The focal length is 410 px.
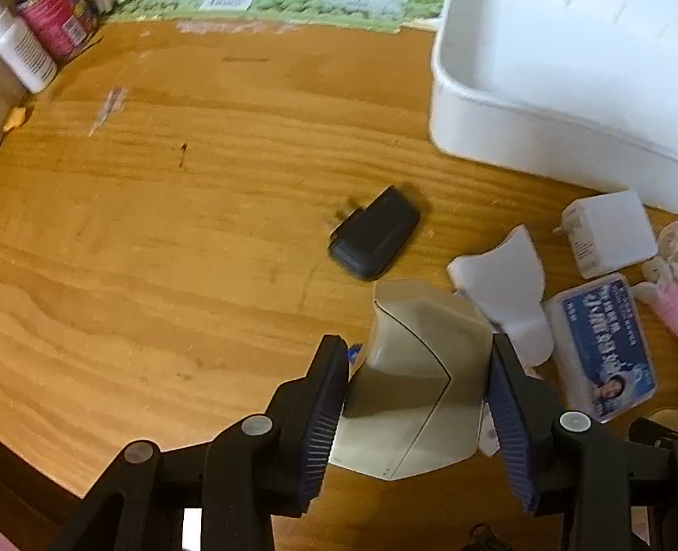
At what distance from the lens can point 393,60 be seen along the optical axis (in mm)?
310

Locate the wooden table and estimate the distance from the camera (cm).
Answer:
(145,230), 29.0 cm

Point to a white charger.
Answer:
[608,233]

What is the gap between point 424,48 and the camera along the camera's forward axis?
0.311 m

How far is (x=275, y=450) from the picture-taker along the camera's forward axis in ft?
0.244

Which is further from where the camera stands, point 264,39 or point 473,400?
point 264,39

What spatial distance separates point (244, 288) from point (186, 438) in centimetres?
11.3

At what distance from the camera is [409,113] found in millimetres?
296

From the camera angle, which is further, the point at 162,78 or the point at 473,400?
the point at 162,78

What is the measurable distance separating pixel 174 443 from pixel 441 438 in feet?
0.714

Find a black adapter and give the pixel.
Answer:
[375, 233]

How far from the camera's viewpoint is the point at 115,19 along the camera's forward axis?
1.177ft

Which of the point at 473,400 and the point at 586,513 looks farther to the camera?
the point at 473,400

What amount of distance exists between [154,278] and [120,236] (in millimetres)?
51

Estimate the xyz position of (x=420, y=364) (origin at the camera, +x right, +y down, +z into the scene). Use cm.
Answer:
(2.0, 2.3, 10.2)

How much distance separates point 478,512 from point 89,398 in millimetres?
290

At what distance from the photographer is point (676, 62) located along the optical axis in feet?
0.957

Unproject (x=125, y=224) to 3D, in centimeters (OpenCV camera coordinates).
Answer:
(-17.2, -3.6, 29.3)

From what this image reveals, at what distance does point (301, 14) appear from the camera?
330 mm

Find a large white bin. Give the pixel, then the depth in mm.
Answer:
(605, 63), 296 mm

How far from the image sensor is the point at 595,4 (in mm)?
295
